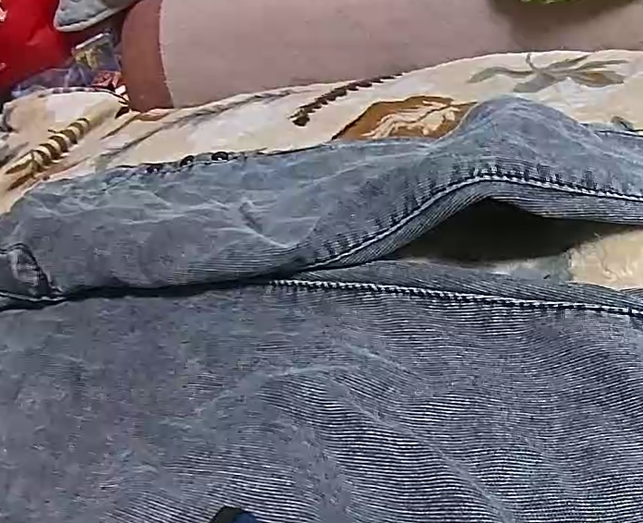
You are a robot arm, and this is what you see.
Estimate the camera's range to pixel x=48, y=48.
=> 29.3 inches.
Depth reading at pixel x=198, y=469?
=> 7.8 inches.
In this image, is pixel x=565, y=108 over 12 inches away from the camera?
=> Yes.
